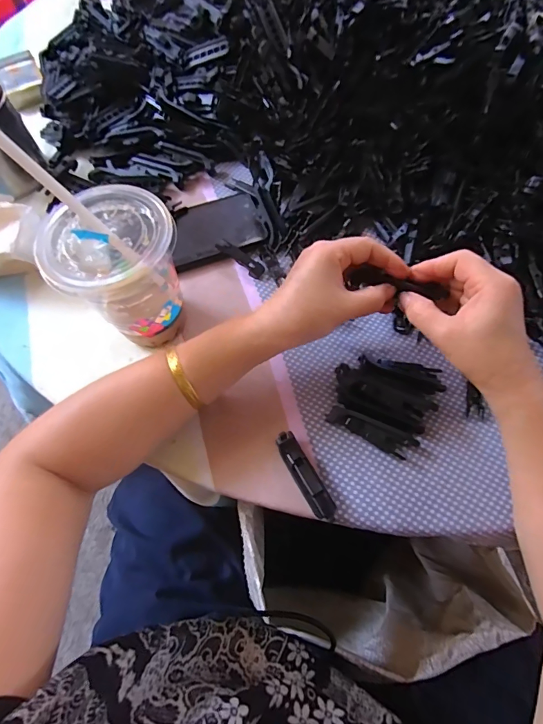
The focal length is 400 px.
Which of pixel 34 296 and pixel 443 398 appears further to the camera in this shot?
pixel 34 296

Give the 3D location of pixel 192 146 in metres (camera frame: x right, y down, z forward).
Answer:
(-0.092, -0.250, 0.465)

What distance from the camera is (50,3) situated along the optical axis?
64.0 centimetres

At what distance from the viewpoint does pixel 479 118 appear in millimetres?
379

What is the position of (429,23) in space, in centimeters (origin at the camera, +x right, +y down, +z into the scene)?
(14.9, -31.9, 37.8)

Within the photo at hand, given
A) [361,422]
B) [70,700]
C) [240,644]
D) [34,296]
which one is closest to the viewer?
[70,700]

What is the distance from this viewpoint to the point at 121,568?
1.732 ft

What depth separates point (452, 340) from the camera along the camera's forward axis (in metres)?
0.278

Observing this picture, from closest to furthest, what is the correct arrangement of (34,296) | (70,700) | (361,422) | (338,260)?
(70,700), (338,260), (361,422), (34,296)

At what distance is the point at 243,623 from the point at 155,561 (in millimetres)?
174

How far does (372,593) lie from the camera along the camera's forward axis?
27.53 inches

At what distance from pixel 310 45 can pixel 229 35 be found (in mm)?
107

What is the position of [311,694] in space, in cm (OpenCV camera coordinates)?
(3.2, 26.6, 32.0)

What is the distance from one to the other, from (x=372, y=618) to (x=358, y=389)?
1.373 ft

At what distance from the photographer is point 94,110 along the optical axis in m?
0.487

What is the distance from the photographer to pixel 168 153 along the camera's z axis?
0.463 meters

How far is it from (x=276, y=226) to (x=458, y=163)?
186 millimetres

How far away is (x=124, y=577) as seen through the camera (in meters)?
0.515

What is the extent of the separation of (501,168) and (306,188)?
19.1 cm

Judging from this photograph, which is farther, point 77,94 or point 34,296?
point 77,94

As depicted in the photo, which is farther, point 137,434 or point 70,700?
point 137,434

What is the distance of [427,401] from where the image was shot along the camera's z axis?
0.322m

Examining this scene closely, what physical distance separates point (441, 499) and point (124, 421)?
252 millimetres
